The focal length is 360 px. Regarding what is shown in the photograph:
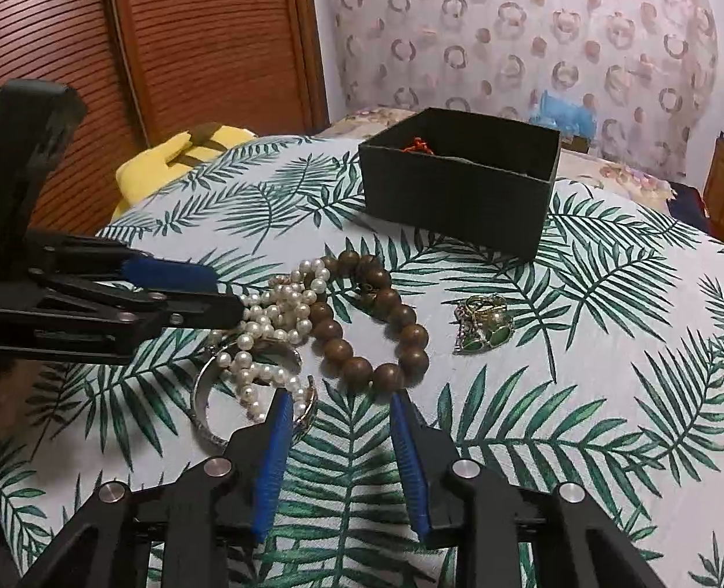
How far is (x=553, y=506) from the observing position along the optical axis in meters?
0.06

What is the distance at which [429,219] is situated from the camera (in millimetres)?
236

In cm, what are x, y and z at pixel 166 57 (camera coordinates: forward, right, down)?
(69.4, -50.6, -64.3)

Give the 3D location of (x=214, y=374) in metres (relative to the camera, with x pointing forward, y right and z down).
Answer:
(0.161, -0.072, 0.039)

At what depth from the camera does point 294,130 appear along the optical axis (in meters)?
1.26

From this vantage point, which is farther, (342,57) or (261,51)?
(342,57)

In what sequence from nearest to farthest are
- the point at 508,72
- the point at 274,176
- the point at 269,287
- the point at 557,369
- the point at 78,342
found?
the point at 78,342, the point at 557,369, the point at 269,287, the point at 274,176, the point at 508,72

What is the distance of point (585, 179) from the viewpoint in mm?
965

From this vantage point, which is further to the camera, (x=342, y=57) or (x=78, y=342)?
(x=342, y=57)

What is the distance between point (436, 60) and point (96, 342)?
86.78 inches

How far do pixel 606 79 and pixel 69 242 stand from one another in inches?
86.85

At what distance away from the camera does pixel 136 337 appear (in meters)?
0.11

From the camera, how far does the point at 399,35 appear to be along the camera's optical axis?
170.5 centimetres

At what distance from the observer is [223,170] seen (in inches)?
15.08

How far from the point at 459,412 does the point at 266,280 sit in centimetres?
13.9

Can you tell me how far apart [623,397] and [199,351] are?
0.22 meters

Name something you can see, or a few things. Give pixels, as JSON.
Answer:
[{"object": "silver bangle", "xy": [204, 403]}, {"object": "wooden bead bracelet", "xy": [373, 327]}]

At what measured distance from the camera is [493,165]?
0.29m
